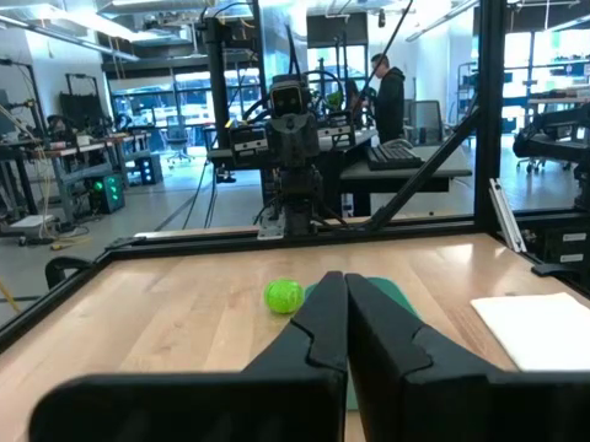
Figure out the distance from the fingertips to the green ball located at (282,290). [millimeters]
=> 398 mm
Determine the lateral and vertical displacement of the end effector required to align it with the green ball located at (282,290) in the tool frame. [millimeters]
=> left by 48 mm, down by 193 mm
